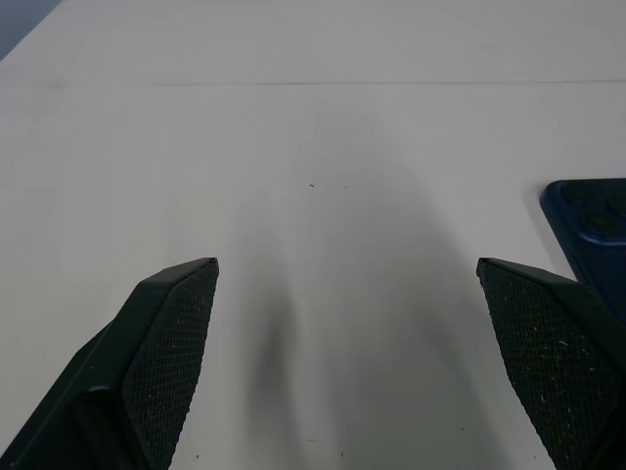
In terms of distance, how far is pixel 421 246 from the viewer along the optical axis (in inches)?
7.12

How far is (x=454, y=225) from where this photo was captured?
0.191 m

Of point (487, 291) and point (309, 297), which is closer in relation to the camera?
point (487, 291)

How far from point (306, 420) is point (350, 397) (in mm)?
18

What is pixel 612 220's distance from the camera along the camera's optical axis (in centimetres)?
17.7

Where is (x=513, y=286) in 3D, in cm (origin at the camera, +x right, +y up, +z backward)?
(4.5, -1.1, -8.5)

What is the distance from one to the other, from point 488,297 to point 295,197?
125 millimetres

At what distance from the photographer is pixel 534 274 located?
0.080 m

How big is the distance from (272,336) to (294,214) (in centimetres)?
6.6

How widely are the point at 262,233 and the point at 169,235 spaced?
1.81 inches

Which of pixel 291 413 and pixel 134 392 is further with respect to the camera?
pixel 291 413

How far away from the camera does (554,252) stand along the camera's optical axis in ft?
0.603

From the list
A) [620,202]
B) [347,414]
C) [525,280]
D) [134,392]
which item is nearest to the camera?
[134,392]

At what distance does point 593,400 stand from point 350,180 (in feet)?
0.537

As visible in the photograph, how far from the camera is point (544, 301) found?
0.074 meters

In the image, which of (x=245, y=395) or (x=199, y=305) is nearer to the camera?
(x=199, y=305)

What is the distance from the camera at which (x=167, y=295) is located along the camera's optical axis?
0.071 metres

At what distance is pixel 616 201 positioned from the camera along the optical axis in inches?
7.14

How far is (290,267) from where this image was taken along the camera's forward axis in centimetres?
17.5

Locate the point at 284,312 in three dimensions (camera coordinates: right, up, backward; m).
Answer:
(-0.012, -0.032, -0.161)

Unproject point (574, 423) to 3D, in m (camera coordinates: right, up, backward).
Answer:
(0.044, -0.032, -0.065)

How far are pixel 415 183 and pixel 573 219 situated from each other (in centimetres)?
7.7

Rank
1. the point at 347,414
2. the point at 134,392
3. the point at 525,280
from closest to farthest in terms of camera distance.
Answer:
1. the point at 134,392
2. the point at 525,280
3. the point at 347,414
